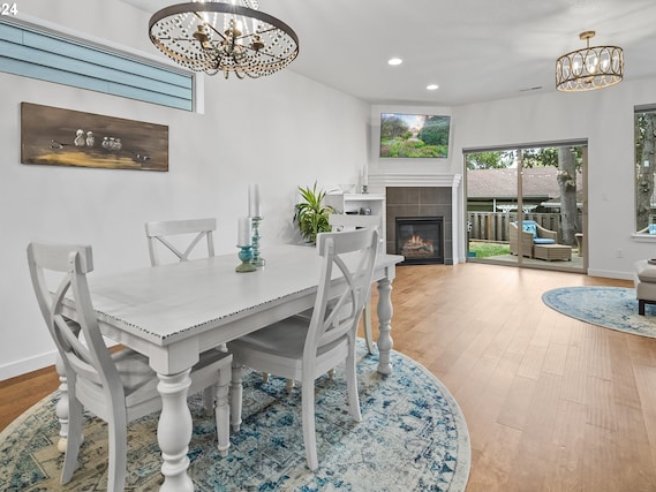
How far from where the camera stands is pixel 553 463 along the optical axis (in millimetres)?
1540

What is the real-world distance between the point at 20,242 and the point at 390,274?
7.80 ft

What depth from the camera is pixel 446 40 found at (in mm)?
3657

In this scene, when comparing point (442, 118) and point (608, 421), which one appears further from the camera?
point (442, 118)

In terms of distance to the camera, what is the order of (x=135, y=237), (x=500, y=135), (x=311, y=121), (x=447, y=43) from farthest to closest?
(x=500, y=135) > (x=311, y=121) > (x=447, y=43) > (x=135, y=237)

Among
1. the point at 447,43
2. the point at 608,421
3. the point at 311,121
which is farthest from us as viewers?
the point at 311,121

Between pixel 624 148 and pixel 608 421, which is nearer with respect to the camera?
pixel 608 421

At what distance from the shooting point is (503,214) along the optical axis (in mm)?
6524

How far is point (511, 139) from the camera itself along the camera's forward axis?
19.2 ft

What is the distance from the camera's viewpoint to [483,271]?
576 centimetres

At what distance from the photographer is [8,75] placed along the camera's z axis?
2.33 m

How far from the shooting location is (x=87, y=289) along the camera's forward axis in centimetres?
114

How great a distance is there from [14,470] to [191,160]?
97.7 inches

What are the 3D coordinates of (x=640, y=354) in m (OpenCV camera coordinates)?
(2.22, 0.77, 2.59)

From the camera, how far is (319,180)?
16.4 ft

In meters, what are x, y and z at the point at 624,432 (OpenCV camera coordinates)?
(1.40, 0.88, 1.73)

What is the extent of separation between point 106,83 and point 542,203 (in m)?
6.14

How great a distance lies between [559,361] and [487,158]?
461 centimetres

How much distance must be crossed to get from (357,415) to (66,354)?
4.23 feet

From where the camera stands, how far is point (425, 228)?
21.0 feet

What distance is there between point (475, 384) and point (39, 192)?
120 inches

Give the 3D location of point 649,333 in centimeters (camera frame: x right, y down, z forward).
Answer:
(262, 71, 297)

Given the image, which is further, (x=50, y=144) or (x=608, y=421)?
(x=50, y=144)
